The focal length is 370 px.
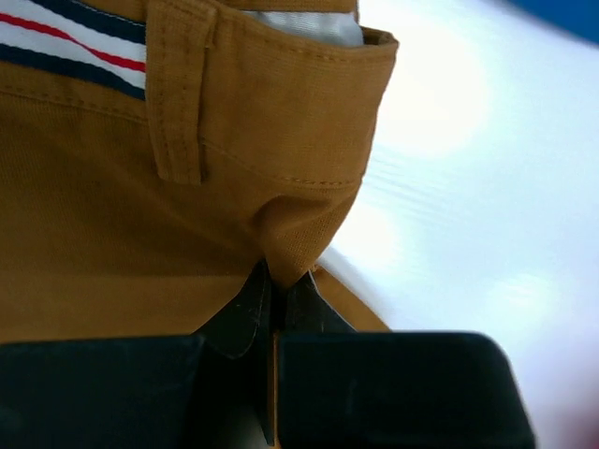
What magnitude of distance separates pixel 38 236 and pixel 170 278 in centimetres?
5.3

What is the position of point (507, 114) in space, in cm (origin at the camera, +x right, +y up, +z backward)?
(8.8, 4.8, -15.7)

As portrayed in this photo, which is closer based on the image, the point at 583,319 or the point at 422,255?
the point at 422,255

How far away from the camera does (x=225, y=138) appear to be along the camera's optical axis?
11.9 centimetres

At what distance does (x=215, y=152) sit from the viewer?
12.3 centimetres

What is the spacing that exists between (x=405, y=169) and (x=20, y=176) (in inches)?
5.93

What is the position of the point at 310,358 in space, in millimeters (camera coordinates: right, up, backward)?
(1, -12, -33)

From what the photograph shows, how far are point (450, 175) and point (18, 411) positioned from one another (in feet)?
0.55

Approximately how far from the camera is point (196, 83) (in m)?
0.11

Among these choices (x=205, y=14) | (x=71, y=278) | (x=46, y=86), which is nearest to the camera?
(x=205, y=14)

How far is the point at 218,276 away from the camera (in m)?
0.16

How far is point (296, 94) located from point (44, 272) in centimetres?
13.0

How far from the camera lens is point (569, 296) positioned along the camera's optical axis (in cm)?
23.2

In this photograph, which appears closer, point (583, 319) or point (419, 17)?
point (419, 17)

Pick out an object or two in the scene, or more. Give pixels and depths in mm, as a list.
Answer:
- brown trousers (113, 235): 149 mm

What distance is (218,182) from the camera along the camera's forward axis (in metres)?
0.13

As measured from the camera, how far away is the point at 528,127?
0.531ft

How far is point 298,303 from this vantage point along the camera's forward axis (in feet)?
0.33
